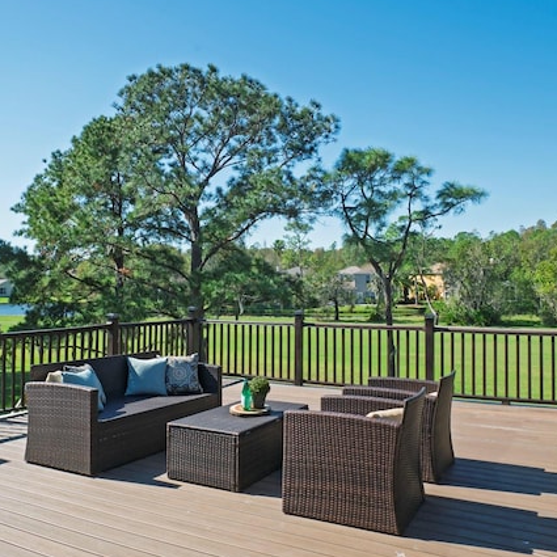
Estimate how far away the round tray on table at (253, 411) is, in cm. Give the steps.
Edges: (228, 409), (270, 411)
Actual span ≈ 30.7 cm
Span in pixels = √((270 − 228)² + (411 − 409)²) = 42 px
Focal length ≈ 540 px
Distance from the camera = focal length × actual span / span in pixels = 540 × 30.7 / 42 = 394.7 cm
